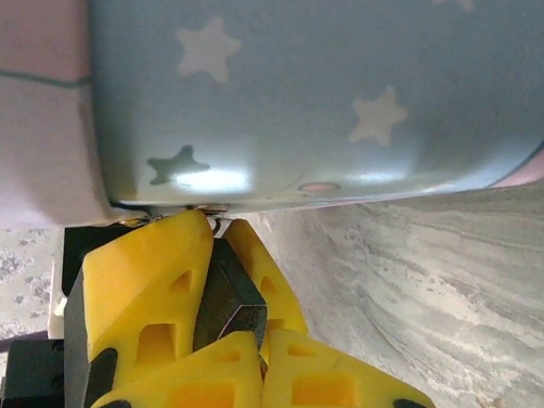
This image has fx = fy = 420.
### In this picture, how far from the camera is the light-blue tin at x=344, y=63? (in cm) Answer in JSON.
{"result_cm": 5.8}

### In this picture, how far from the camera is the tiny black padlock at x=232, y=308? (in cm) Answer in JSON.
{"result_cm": 9.6}

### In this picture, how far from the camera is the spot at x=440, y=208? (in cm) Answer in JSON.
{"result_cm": 12.2}

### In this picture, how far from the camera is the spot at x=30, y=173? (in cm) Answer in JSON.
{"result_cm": 6.2}

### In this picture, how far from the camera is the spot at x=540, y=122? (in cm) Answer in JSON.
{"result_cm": 6.8}

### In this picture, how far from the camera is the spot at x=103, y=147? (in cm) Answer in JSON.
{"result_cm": 6.3}

